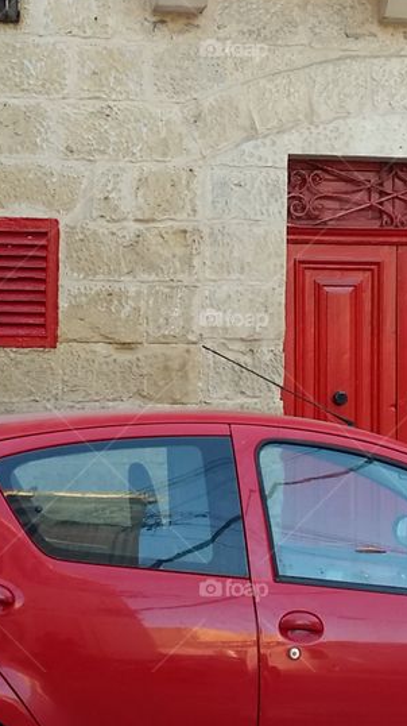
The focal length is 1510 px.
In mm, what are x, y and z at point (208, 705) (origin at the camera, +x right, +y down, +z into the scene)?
(18, 1035, 4712)

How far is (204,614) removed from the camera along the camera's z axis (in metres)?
4.75

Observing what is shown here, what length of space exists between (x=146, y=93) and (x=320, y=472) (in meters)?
4.05

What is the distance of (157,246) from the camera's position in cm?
852

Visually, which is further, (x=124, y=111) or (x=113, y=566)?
(x=124, y=111)

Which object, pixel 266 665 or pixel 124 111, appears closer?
pixel 266 665

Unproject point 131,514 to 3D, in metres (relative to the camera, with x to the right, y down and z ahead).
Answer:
(-0.23, 0.48, 4.89)

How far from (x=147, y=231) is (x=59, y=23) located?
1267 millimetres

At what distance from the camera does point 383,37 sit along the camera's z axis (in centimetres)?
863

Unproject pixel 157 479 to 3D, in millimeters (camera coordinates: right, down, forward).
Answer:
(-147, 371, 4918)

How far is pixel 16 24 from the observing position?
8.44 meters

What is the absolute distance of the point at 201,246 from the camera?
852 centimetres

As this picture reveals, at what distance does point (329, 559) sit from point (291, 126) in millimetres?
4186

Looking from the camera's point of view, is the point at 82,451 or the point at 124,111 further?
the point at 124,111

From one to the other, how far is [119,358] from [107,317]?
0.77 feet

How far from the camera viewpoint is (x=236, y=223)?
8544mm

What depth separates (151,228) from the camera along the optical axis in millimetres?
8511

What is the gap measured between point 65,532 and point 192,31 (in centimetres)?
440

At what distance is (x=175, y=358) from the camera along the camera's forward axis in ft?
27.9

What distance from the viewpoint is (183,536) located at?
486 centimetres

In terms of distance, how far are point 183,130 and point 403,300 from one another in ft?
5.37
